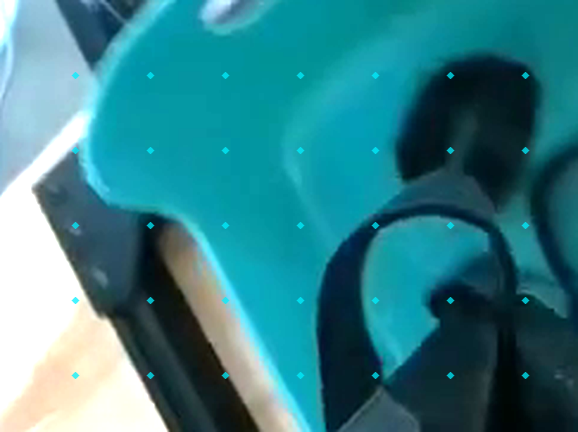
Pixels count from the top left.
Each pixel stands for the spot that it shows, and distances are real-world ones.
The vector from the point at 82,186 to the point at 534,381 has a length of two hundred fifty millimetres.
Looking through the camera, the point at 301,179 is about two hundred seventy-three millimetres away.
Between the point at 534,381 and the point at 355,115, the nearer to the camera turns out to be the point at 534,381.
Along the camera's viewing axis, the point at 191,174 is two hundred forty-four millimetres out.
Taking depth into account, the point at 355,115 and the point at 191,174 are fifty-nine millimetres apart.
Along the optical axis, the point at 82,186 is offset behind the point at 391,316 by forty-six millimetres.
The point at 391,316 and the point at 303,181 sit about fifty-six millimetres from each other.
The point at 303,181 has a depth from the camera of two hundred seventy-three millimetres.
